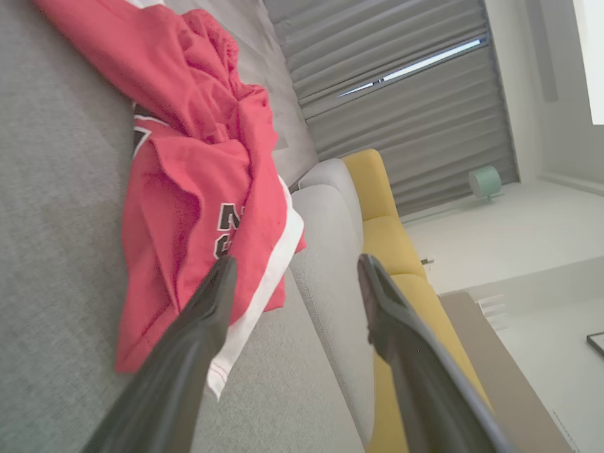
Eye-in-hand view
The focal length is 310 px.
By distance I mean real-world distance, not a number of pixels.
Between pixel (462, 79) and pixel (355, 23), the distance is 4.1 feet.
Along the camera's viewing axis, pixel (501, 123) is 10.8 feet out.
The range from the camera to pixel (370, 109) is 11.2 feet.
